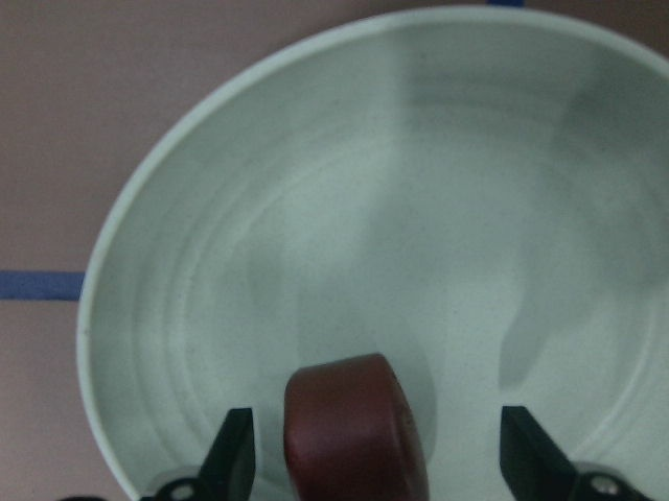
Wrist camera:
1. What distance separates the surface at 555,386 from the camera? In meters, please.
About 0.167 m
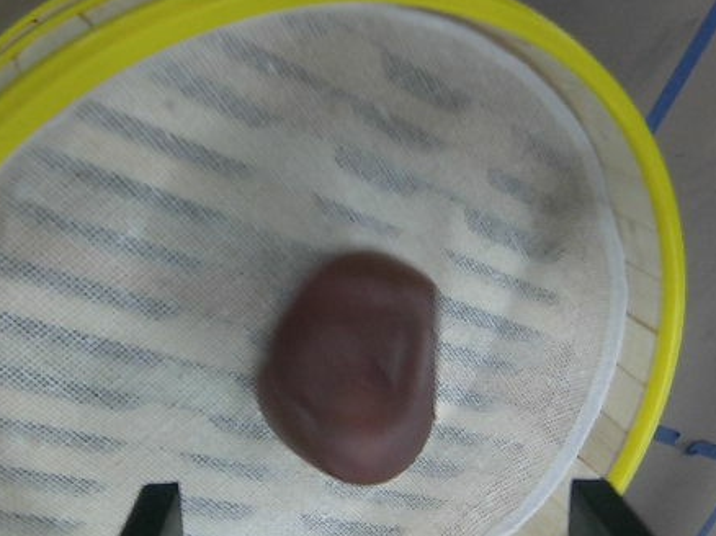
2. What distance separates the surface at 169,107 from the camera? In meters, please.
About 0.172 m
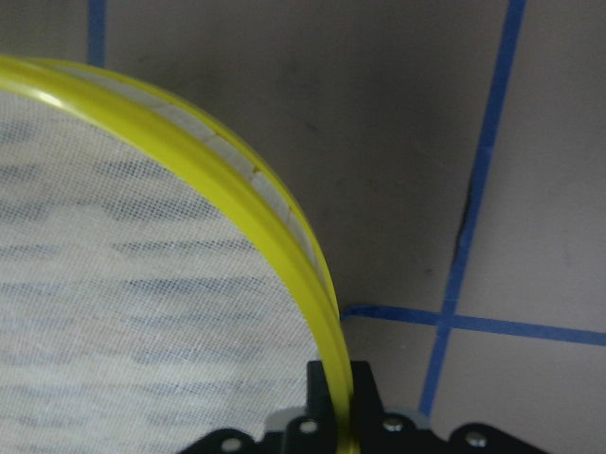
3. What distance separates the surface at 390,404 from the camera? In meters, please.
About 0.318 m
